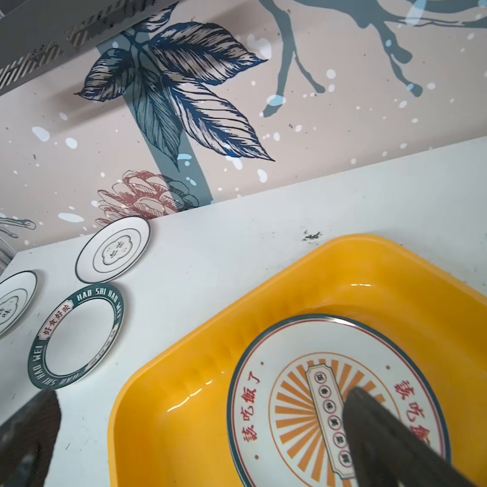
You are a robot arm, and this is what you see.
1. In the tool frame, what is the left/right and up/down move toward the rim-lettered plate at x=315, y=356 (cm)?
Right by 11.9 centimeters; down by 15.1 centimeters
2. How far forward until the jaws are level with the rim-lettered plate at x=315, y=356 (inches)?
About 6.2 inches
